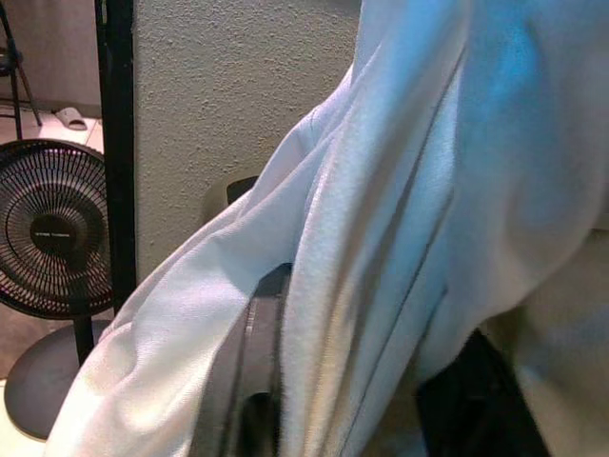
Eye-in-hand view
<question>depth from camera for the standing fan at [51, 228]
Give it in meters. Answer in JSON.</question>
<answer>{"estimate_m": 0.643}</answer>
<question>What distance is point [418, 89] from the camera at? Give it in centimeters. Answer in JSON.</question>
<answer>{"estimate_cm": 6.4}</answer>
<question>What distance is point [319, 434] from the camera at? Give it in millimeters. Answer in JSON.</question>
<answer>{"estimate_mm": 65}</answer>
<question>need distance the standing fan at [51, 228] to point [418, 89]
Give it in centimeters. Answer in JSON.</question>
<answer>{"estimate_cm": 73.0}</answer>
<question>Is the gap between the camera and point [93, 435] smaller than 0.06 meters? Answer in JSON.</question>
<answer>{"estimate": false}</answer>
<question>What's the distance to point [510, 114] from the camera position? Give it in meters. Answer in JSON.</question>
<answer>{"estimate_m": 0.062}</answer>
